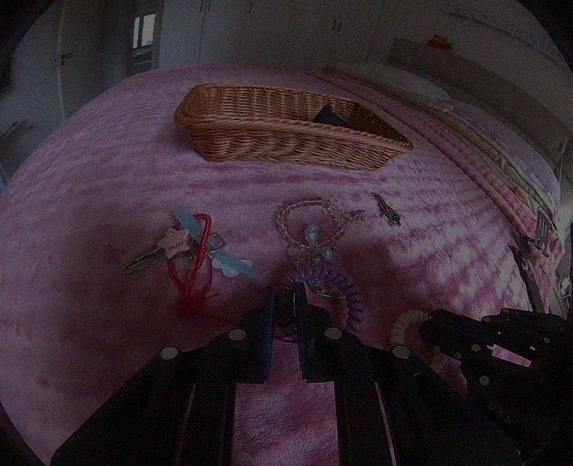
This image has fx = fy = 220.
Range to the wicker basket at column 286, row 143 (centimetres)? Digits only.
21.8
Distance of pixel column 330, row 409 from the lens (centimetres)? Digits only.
9.0
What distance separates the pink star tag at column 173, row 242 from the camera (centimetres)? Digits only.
13.3
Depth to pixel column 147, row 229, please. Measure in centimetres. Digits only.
14.5
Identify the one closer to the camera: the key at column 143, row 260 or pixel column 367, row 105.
key at column 143, row 260
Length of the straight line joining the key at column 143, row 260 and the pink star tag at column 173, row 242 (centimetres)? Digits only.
2.7
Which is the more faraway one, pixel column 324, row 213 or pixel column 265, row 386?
pixel column 324, row 213
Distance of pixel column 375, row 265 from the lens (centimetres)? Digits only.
16.8
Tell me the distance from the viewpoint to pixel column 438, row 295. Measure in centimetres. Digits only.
15.7
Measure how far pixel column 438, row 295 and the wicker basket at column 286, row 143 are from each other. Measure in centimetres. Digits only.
21.0
